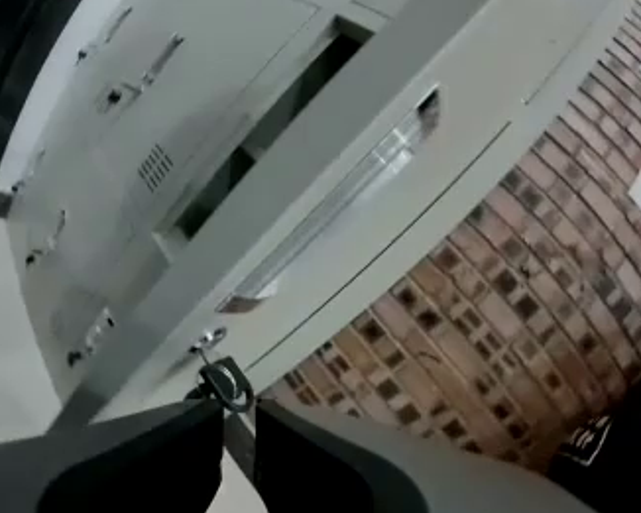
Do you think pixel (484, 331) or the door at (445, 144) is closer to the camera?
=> The door at (445, 144)
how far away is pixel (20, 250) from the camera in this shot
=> 59.3 cm
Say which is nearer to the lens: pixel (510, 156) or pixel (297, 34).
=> Pixel (510, 156)
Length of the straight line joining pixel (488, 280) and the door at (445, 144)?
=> 47.4 cm
